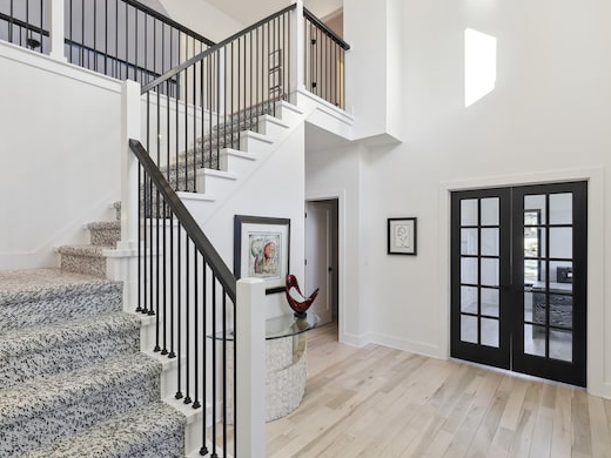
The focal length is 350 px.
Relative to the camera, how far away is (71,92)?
9.93ft

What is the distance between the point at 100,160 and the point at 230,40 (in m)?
1.69

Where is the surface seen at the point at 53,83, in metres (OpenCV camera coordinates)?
(-2.24, -1.29, 2.91)

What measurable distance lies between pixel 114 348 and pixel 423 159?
3.87 m

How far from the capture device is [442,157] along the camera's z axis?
4243 mm

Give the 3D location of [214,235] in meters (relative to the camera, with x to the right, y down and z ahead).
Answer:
(-0.73, 0.05, 2.72)

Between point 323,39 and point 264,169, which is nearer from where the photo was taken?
point 264,169

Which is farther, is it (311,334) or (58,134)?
(311,334)

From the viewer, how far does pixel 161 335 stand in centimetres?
206

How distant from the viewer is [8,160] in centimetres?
265

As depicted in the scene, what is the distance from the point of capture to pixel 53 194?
2910mm

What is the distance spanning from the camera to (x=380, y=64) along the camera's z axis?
424 centimetres

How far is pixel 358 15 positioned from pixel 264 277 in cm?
352

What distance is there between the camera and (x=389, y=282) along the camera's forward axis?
4629 millimetres

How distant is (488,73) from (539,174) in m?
1.24

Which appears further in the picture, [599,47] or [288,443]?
[599,47]

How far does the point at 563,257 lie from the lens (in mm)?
3593

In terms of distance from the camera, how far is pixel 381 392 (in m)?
3.28

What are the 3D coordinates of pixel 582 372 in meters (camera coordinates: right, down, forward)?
(2.58, 1.35, 3.50)

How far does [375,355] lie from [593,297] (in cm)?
219

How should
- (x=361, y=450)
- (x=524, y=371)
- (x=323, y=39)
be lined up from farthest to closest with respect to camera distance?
(x=323, y=39), (x=524, y=371), (x=361, y=450)

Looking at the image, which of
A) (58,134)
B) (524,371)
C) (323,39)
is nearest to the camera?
(58,134)

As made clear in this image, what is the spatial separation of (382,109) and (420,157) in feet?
2.49
